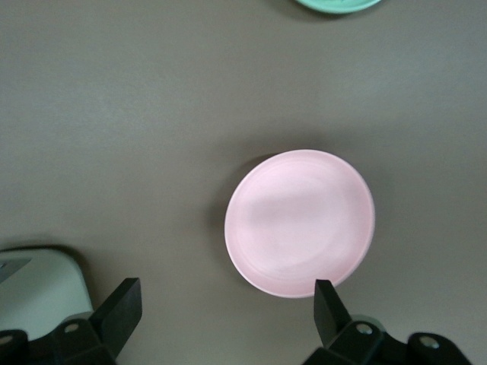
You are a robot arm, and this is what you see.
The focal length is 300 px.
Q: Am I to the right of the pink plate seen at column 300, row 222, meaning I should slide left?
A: no
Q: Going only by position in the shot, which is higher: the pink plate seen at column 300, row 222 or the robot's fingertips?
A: the pink plate seen at column 300, row 222
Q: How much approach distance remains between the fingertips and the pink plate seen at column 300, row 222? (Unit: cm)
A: approx. 23.9 centimetres
